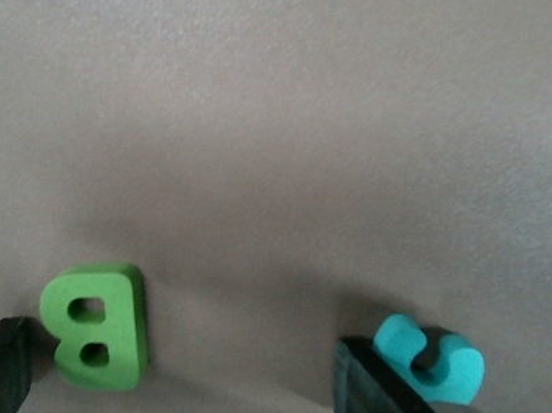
Q: depth from camera for the small green letter located at [93, 304]
A. 8 cm
B. 14 cm
A: B.
Q: Could a parallel gripper set to 5.3 cm close around the small green letter located at [93, 304]?
A. No
B. Yes
A: B.
